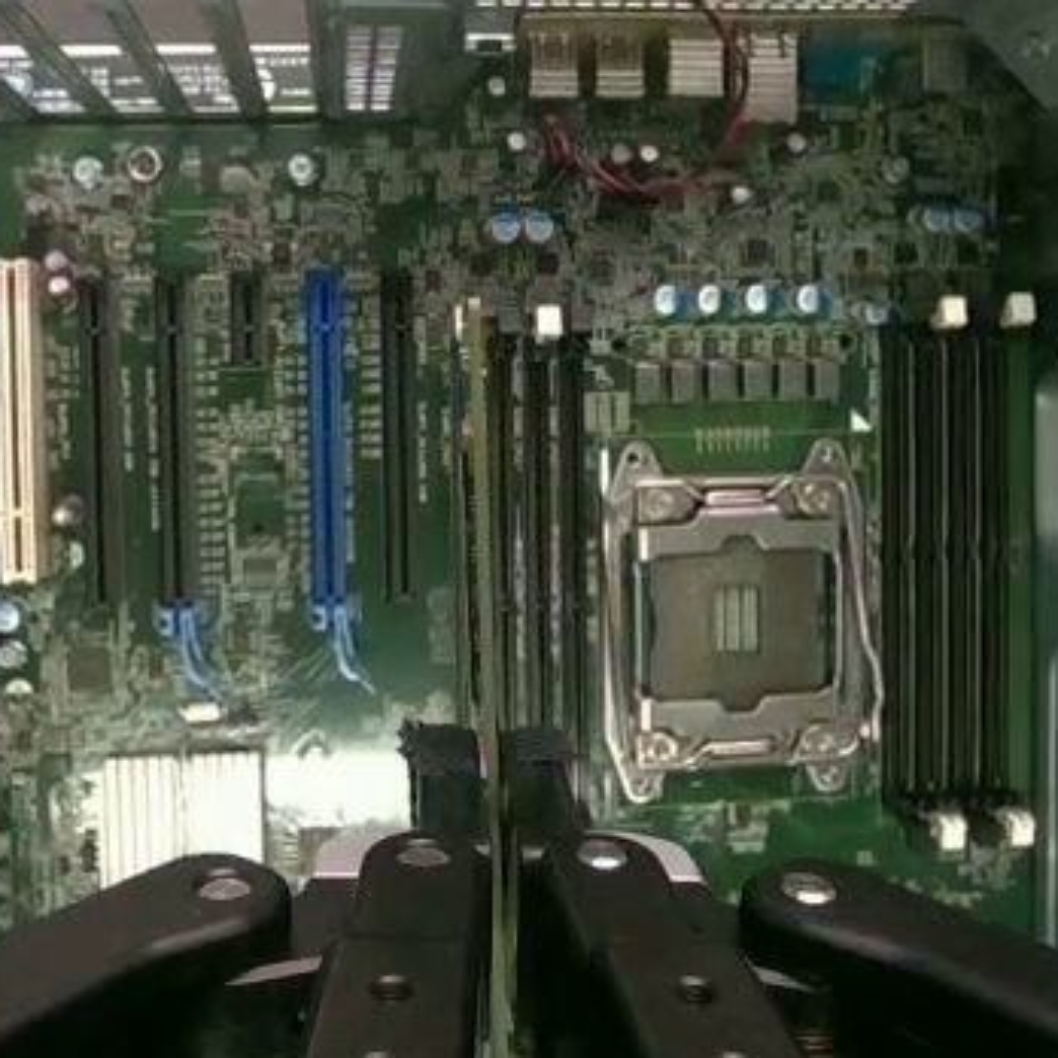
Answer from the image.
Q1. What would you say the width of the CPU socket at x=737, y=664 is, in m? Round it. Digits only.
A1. 0.08

